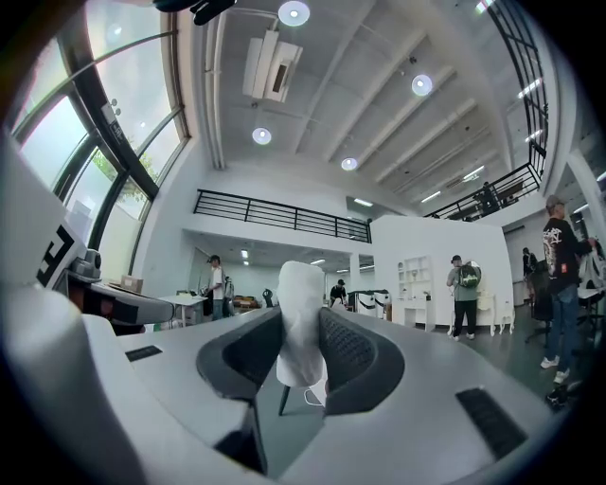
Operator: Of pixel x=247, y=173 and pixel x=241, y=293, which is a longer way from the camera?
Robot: Pixel x=241, y=293.
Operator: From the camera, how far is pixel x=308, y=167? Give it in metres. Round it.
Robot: 5.2 m.
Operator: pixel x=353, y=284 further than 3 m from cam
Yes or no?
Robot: Yes.
